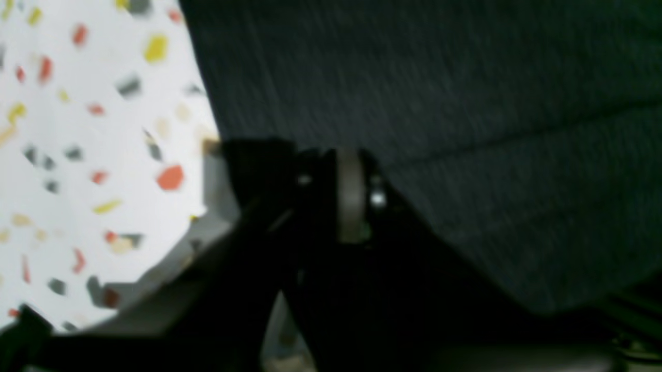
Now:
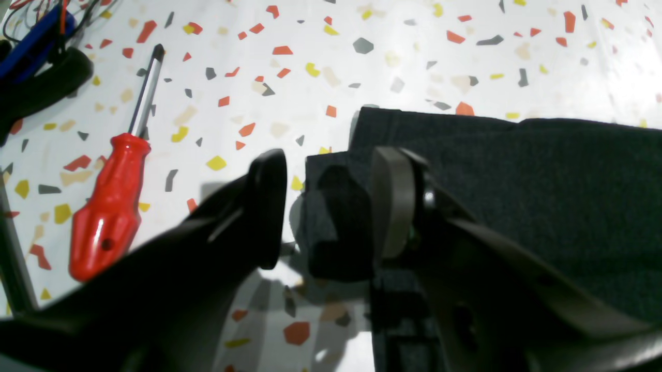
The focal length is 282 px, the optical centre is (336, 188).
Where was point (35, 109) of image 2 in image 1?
out of view
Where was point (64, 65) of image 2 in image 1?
out of view
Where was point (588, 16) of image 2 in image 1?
out of view
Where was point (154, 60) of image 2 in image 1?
out of view
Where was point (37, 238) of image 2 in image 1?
out of view
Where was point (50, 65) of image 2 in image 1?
out of view
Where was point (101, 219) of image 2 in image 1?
out of view
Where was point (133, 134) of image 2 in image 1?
out of view
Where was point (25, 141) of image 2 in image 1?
out of view
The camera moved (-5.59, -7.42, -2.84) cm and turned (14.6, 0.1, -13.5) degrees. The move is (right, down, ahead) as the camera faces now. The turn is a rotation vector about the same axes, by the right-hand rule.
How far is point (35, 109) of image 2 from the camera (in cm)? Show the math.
In image 1: out of view, so can't triangulate
Estimated depth: about 18.0 cm
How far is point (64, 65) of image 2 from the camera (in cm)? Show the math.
In image 1: out of view, so can't triangulate
Estimated depth: about 17.7 cm
